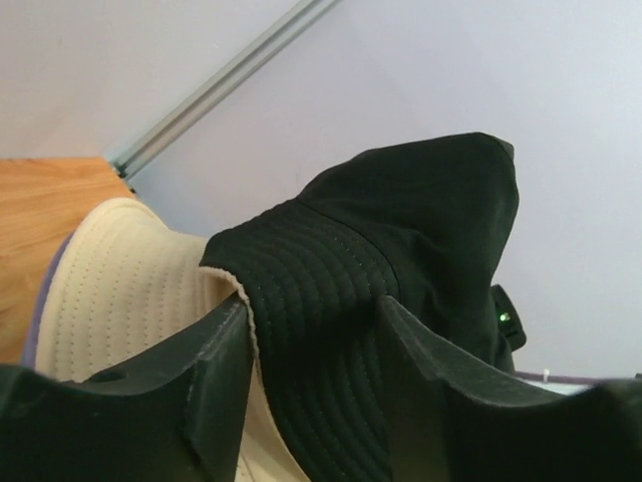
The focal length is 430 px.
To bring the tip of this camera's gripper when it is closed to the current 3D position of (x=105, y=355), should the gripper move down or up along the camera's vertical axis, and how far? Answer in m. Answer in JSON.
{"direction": "down", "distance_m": 0.021}

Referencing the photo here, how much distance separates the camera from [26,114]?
0.403 m

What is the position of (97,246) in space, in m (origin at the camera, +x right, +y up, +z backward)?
(-0.098, -0.002, -0.188)

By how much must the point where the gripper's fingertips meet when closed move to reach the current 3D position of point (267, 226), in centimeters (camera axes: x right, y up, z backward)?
(-1.9, 2.5, -1.6)

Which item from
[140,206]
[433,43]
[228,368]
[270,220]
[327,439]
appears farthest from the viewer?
[433,43]

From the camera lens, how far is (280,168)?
71.9 cm

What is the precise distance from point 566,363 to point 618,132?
39.1cm

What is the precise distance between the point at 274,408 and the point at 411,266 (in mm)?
71

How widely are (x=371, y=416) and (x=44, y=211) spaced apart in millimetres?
437

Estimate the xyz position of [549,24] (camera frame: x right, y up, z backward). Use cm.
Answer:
(34.3, 32.5, -65.0)

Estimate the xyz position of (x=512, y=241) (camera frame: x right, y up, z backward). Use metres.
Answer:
(0.316, -0.001, -0.718)

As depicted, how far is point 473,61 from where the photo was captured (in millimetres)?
669

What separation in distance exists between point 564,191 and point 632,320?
25.4cm

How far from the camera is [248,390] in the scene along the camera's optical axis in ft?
0.426

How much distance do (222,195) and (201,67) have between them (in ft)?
0.680

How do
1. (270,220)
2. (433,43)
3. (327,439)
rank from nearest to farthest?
(327,439), (270,220), (433,43)

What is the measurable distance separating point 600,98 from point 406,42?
30.9 cm

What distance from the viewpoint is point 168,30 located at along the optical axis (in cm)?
45.0

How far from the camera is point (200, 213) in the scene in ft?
2.421

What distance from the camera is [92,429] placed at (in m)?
0.047

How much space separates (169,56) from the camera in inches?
19.90

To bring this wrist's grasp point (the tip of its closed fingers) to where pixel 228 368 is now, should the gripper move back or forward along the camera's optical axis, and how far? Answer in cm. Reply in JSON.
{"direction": "back", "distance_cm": 4.7}

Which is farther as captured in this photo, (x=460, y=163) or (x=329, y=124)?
(x=329, y=124)

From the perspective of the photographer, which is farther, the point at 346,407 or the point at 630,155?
the point at 630,155

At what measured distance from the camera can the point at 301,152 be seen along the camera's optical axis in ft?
2.336

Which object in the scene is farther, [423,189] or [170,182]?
[170,182]

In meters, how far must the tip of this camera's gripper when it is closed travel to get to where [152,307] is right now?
0.069
